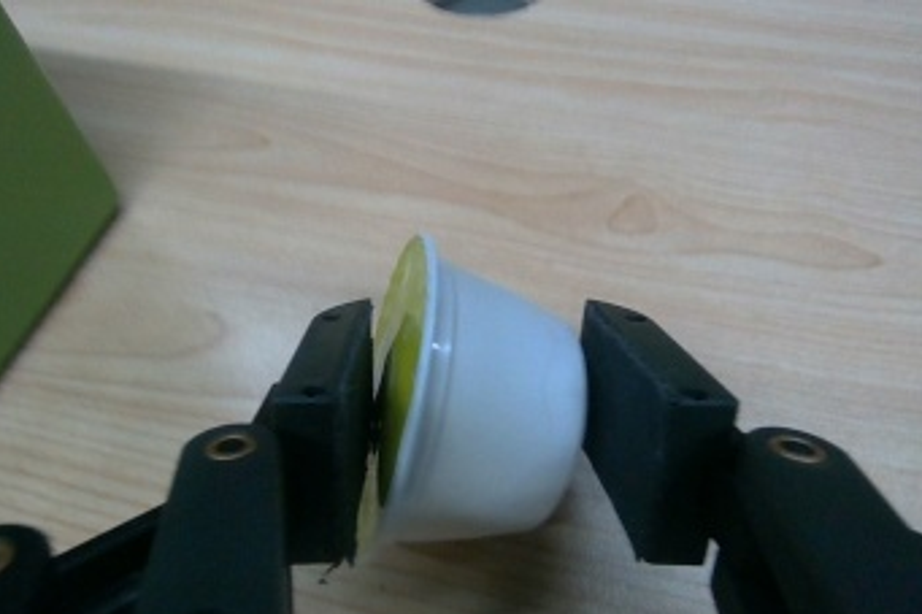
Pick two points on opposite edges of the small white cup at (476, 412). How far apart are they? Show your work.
Actual span: about 3.8 cm
Opposite edges: (467, 536), (486, 282)
Span in the image = sqrt((486 - 467)^2 + (536 - 282)^2) = 255 px
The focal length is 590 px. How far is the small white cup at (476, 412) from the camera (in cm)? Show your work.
Distance = focal length * actual span / span in the image = 590 * 3.8 / 255 = 8.8 cm
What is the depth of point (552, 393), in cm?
8.5
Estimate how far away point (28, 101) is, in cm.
12.4
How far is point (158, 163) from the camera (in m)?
0.170
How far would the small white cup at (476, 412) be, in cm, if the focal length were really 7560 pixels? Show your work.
Distance = focal length * actual span / span in the image = 7560 * 3.8 / 255 = 112.7 cm
